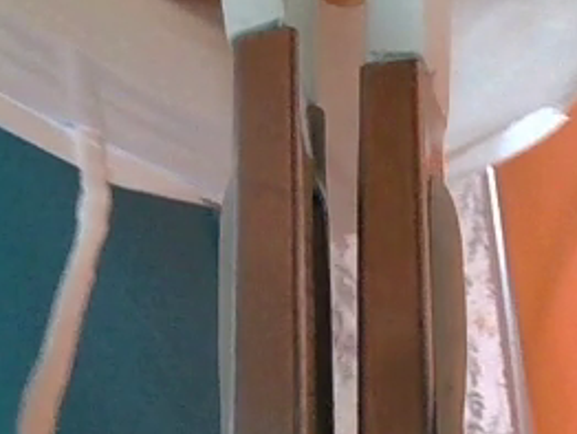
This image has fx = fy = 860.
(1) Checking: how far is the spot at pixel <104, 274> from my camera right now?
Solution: About 36.9 cm
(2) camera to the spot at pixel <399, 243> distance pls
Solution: About 8.6 cm
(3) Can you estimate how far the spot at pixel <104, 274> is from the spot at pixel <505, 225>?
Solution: About 36.1 cm
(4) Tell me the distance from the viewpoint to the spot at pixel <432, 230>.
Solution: About 8.8 cm
